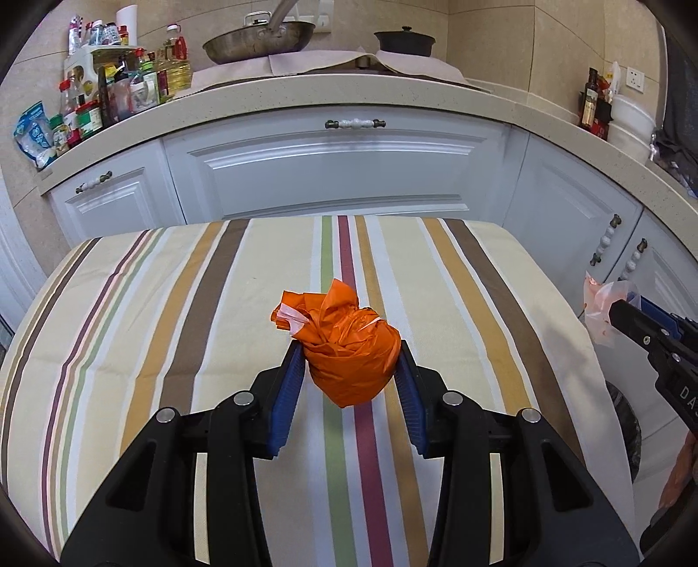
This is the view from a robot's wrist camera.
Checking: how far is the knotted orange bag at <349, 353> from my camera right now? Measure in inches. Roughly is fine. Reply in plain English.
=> 4 inches from the camera.
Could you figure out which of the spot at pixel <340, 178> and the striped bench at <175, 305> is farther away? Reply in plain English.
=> It would be the spot at pixel <340, 178>.
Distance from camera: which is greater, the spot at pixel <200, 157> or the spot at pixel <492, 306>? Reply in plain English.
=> The spot at pixel <200, 157>, by depth.
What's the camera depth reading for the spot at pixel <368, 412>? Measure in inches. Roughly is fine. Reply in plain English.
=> Approximately 6 inches.
